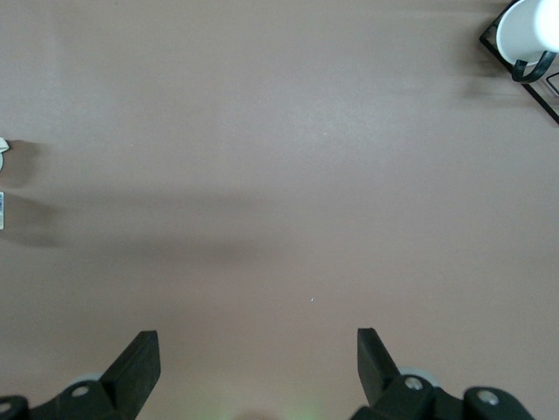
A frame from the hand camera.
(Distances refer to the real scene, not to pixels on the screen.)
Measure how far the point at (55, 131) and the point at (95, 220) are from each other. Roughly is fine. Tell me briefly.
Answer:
approx 17 cm
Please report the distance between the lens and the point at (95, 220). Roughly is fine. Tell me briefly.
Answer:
The depth is 62 cm.
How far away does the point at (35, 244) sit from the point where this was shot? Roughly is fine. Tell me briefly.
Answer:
Close to 63 cm.
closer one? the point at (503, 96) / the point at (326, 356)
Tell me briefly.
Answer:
The point at (503, 96) is closer to the camera.
